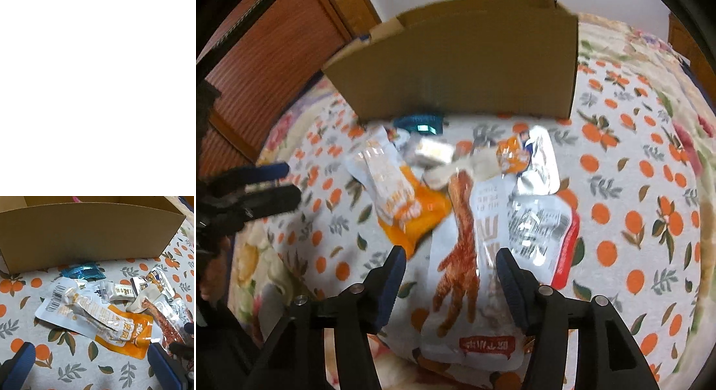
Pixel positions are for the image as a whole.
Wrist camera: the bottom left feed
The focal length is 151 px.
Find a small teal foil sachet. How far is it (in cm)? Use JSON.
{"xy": [83, 272], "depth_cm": 23.9}
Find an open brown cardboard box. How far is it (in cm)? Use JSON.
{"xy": [84, 237], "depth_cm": 20.5}
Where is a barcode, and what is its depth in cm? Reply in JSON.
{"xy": [55, 298], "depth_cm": 20.3}
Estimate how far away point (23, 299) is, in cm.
21.6
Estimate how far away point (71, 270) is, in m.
0.236
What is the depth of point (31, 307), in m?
0.213
